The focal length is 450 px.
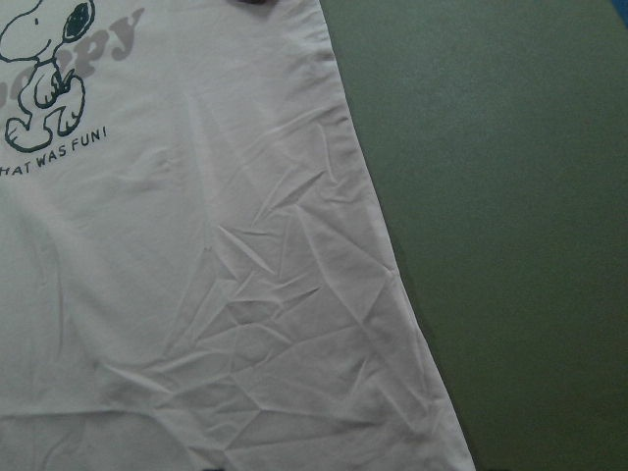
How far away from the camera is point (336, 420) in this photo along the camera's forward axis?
0.820 feet

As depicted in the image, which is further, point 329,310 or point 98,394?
point 98,394

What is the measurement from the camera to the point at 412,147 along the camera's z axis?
0.28 metres

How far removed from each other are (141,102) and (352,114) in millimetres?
173

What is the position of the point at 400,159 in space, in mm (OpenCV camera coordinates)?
(53, -46, 279)

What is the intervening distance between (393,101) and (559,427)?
20.4 cm

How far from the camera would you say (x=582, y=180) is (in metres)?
0.24

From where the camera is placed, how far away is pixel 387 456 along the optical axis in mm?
238

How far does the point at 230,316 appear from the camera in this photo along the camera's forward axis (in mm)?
286

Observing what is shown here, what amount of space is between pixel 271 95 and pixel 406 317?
0.18 metres

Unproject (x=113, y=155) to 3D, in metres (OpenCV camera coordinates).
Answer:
(-0.156, -0.061, 0.351)

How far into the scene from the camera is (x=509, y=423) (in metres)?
0.23

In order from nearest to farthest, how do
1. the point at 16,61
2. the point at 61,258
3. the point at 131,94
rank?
the point at 61,258 < the point at 131,94 < the point at 16,61

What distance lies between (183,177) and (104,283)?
0.09m

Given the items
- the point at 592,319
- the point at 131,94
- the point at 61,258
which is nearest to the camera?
the point at 592,319

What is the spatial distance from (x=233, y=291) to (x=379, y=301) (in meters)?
0.09

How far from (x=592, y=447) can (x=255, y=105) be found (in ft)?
0.92

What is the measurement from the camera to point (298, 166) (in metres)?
0.30

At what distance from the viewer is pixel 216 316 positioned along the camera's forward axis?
288mm

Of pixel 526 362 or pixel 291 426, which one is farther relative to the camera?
pixel 291 426

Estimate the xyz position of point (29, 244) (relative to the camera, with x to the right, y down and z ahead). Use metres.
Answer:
(-0.222, 0.008, 0.352)

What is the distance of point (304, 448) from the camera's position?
0.825 ft

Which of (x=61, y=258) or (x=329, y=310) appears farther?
(x=61, y=258)
